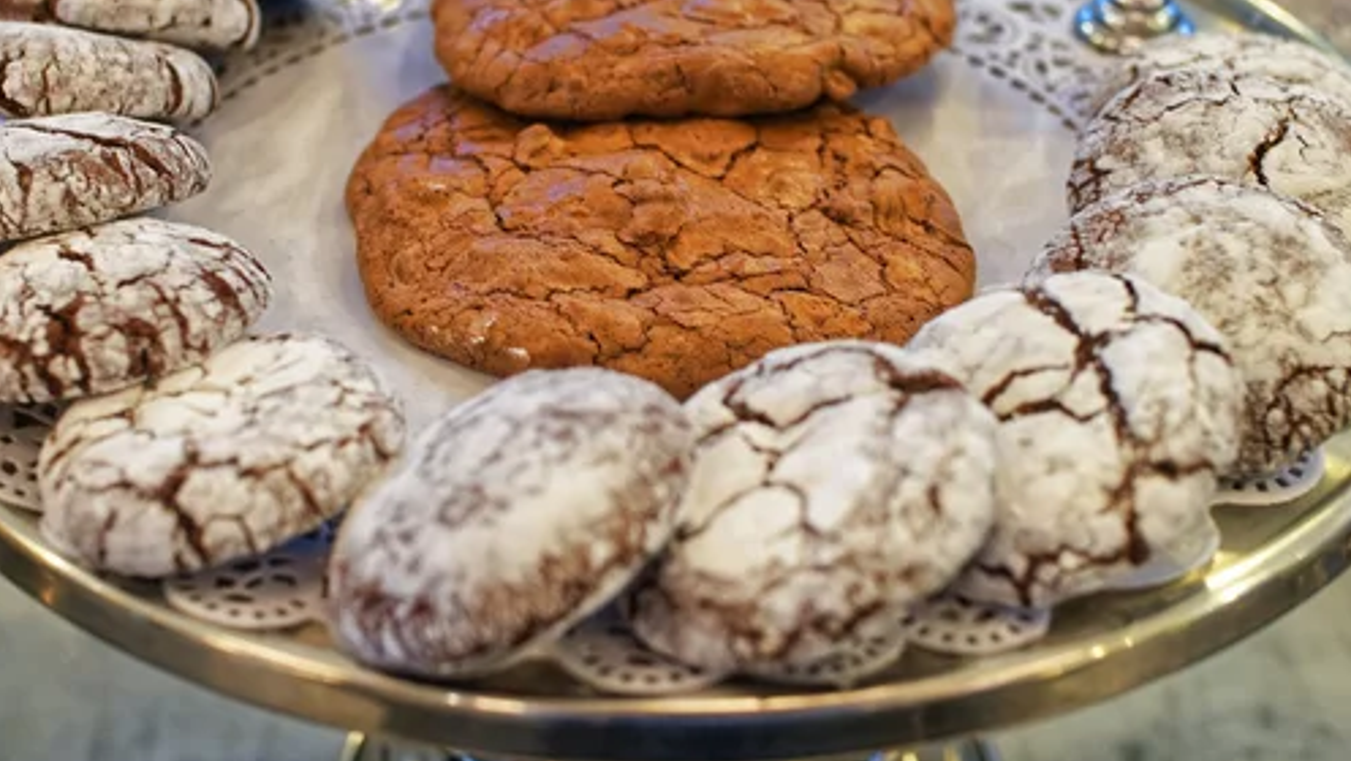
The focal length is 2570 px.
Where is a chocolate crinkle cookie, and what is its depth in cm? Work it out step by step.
Position in the image: (678, 12)
Opposite edges: (433, 12), (950, 12)
Span in pixels = 950 − 433 = 517 px
Physical span ≈ 11.9 cm
Distance = focal length × physical span ÷ span in pixels = 2570 × 11.9 ÷ 517 = 59.2 cm
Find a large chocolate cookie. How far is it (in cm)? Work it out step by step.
Position in the image: (651, 240)
Opposite edges: (357, 235), (971, 251)
Span in pixels = √((971 − 357)² + (251 − 235)²) = 614 px
Physical span ≈ 13.0 cm
Distance = focal length × physical span ÷ span in pixels = 2570 × 13.0 ÷ 614 = 54.4 cm
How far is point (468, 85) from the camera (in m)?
0.584
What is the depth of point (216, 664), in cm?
44.8
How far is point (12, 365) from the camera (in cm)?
47.3
